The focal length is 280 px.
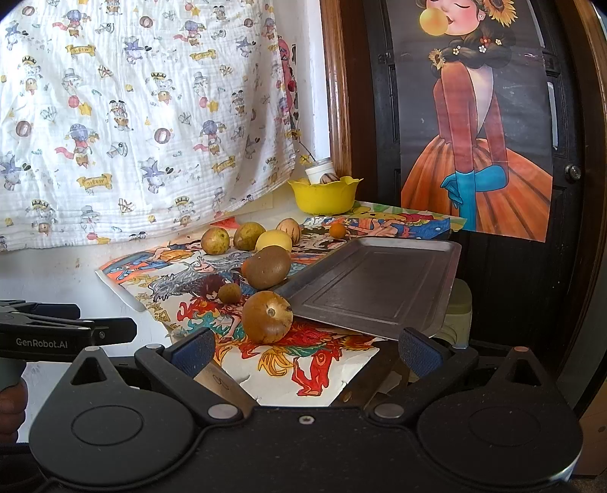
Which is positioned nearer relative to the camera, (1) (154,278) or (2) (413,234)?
(1) (154,278)

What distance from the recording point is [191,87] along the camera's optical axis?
1.668ft

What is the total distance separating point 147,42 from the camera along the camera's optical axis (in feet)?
1.30

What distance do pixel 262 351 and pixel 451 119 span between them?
1003 millimetres

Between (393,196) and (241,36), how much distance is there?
0.79 meters

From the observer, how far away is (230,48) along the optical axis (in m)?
0.55

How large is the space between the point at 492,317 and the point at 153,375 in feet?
3.99

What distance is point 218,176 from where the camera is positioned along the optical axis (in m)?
0.62

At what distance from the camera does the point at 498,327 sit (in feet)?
3.12

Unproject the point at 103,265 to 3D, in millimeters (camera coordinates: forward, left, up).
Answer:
(462, 404, -8)

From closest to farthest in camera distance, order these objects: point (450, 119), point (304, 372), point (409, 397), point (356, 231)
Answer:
point (409, 397)
point (304, 372)
point (356, 231)
point (450, 119)

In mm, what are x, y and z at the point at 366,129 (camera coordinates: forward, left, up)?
(940, -220, 479)

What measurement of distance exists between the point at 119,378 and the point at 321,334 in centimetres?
22.6

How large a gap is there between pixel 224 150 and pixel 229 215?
0.17 meters

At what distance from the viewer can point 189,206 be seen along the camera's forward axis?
0.58 metres

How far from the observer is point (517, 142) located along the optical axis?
2.334 ft

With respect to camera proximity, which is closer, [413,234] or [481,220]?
[413,234]

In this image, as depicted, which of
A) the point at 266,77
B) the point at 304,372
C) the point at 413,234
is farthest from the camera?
the point at 266,77

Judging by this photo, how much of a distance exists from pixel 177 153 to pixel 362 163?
648 mm

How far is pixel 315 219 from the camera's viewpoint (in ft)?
2.38

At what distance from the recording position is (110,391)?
0.05 m

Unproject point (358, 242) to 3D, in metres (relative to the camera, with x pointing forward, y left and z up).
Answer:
(0.518, -0.097, 0.034)

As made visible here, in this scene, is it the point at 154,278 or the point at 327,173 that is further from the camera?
the point at 327,173
